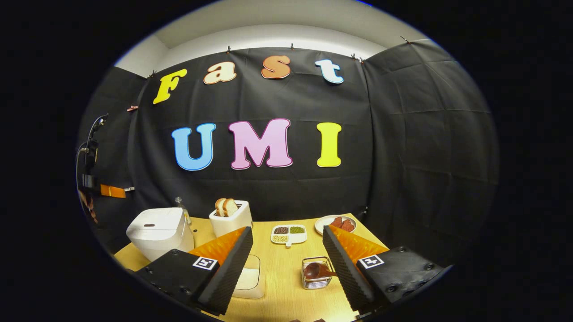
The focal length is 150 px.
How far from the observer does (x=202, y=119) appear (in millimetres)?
752

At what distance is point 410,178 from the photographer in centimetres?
63.3

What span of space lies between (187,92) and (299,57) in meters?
0.891

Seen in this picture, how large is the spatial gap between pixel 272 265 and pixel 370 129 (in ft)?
3.628

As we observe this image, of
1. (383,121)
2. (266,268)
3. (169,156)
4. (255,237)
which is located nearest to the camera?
(266,268)

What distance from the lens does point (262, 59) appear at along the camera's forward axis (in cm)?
79.1

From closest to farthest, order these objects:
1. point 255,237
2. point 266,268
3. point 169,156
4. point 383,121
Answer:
point 266,268
point 255,237
point 169,156
point 383,121

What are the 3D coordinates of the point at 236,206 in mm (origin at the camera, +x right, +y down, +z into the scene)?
(-224, 210, 590)

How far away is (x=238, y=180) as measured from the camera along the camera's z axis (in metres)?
0.818

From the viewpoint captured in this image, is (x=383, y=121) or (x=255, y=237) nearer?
(x=255, y=237)

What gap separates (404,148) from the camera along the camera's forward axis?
0.685 m

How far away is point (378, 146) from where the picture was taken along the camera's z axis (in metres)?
0.883

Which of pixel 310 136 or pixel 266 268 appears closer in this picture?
pixel 266 268

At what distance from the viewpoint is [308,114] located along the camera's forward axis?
855 millimetres

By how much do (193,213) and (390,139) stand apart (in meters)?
1.449

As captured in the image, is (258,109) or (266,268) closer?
(266,268)

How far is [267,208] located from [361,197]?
673 millimetres

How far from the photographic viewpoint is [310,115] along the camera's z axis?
85.6cm

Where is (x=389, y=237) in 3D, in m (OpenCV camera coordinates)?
(0.710, 0.571, 0.680)

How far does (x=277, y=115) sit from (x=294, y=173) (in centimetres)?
41.3

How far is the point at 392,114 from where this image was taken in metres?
0.743

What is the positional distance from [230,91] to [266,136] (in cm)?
43.6

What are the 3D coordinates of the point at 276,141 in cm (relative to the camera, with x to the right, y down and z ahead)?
(-5.7, -15.7, 83.4)
